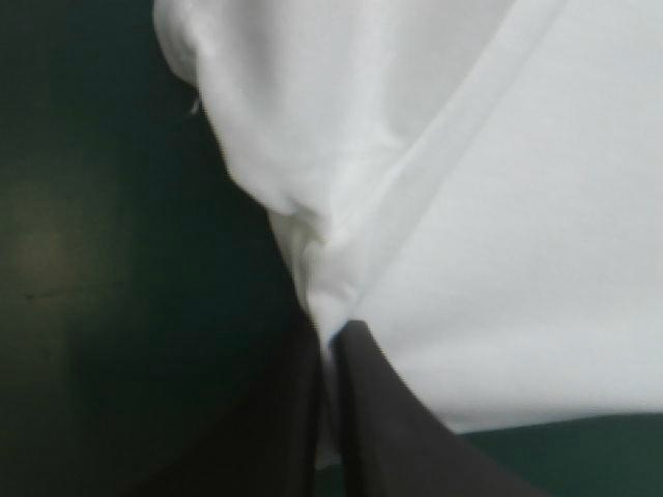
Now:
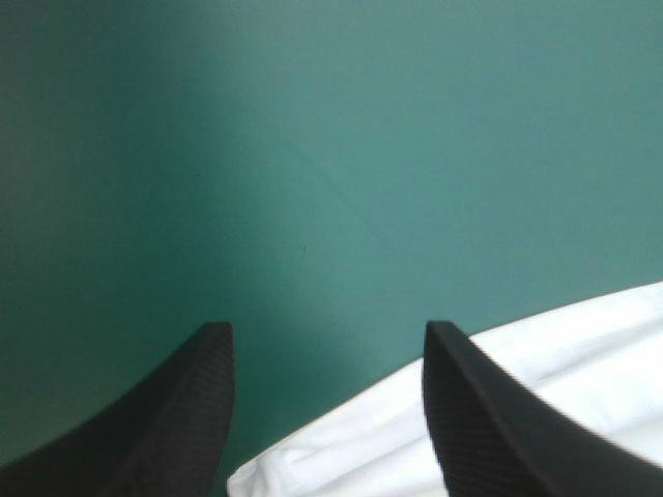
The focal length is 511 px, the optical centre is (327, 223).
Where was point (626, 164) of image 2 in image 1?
out of view
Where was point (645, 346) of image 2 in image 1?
out of view
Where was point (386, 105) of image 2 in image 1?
out of view
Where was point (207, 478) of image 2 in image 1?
on the gripper
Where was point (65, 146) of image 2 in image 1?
out of view
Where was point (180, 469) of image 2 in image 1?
on the gripper
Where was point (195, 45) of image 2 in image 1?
out of view
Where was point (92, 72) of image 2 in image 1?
out of view
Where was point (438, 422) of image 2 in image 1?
on the gripper
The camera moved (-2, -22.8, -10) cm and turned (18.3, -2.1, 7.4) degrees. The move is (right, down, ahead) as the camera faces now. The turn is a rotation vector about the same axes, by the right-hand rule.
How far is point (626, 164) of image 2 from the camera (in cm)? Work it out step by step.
Same point in image 1: out of view, so can't triangulate
Depth ≈ 28.6 cm
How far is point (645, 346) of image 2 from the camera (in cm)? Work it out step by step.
Same point in image 1: out of view, so can't triangulate
Depth ≈ 26.2 cm
